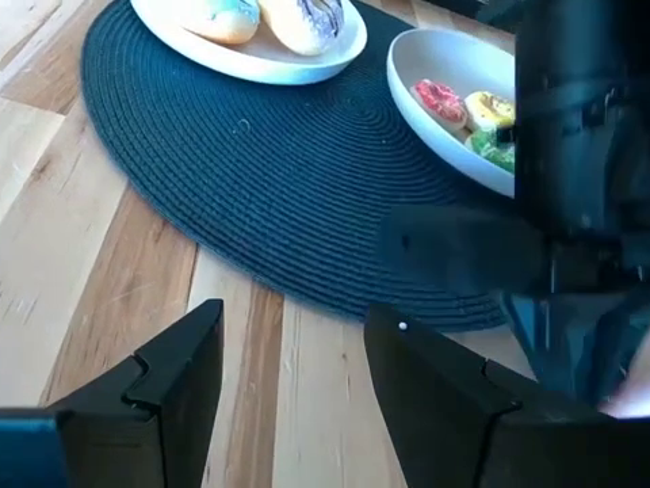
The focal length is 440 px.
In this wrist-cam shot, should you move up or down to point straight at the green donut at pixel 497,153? up
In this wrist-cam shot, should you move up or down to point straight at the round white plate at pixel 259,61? up
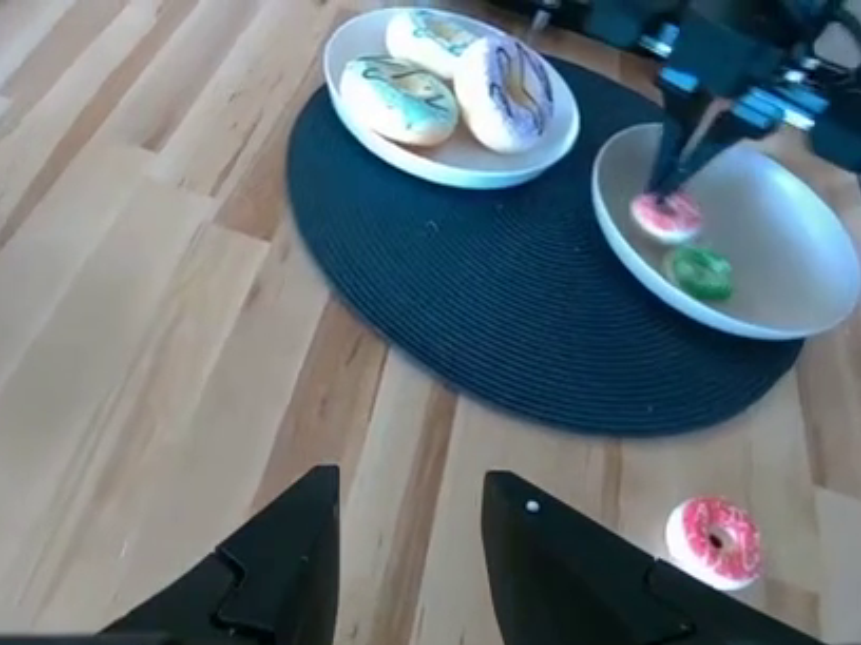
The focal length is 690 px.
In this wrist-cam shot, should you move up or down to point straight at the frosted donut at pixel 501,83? up
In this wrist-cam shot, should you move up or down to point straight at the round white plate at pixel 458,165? up
